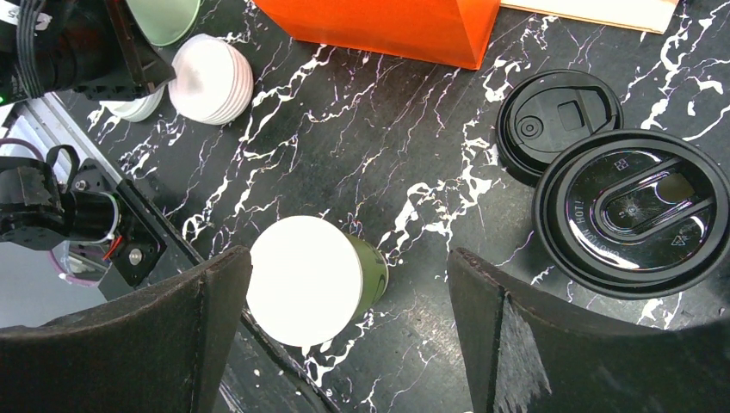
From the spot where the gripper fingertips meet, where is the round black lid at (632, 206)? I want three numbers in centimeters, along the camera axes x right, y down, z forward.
(13.9, -1.9, 3.3)
